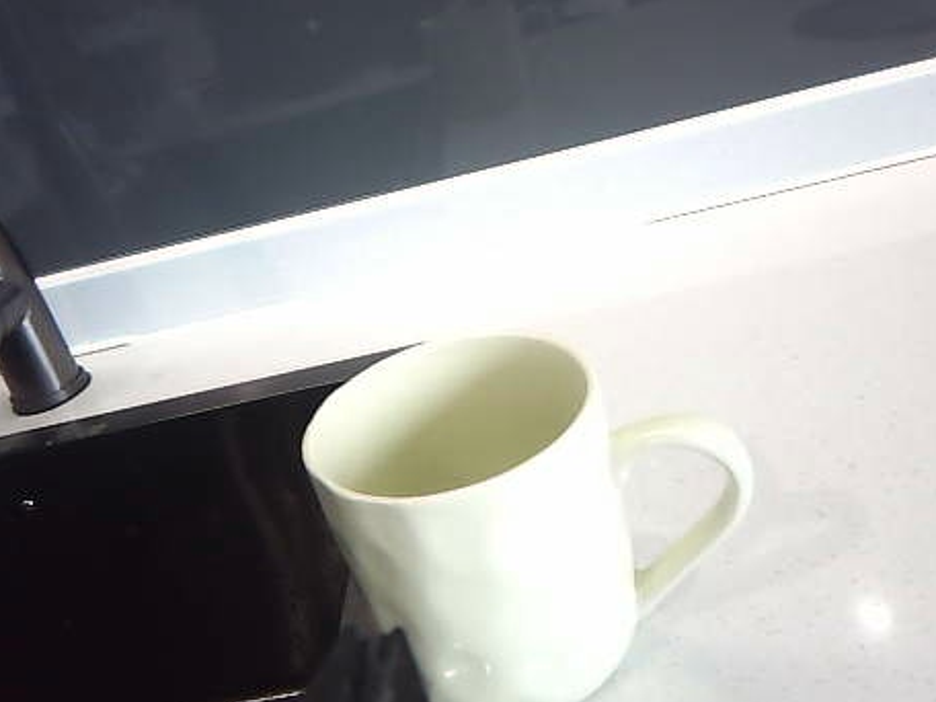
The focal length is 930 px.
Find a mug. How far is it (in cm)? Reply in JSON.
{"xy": [464, 462], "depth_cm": 31.4}
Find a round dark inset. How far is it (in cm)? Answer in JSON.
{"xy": [902, 9], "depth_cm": 56.7}
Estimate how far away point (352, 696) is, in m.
0.083
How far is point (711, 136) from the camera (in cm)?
57.3
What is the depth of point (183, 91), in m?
0.580
